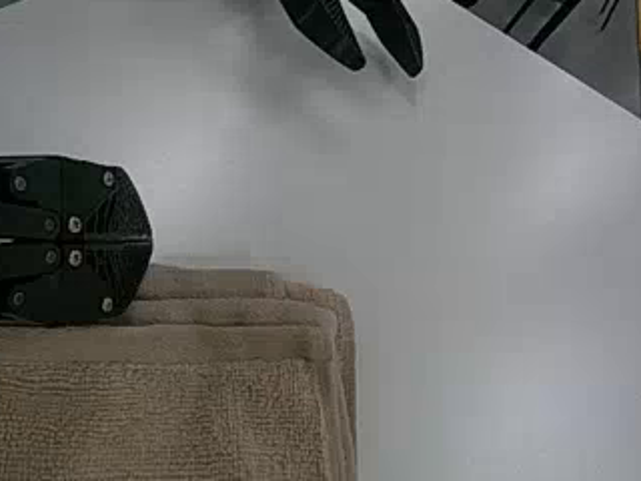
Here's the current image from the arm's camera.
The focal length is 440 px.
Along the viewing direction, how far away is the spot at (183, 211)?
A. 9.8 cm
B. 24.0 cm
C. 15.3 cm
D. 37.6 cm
B
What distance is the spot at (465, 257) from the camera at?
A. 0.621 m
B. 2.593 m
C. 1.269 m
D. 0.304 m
D
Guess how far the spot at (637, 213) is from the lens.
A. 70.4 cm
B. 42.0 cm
B
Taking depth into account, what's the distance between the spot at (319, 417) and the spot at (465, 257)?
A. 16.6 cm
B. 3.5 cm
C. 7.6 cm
A
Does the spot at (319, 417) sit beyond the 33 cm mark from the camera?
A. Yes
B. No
B
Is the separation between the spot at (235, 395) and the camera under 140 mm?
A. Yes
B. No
B
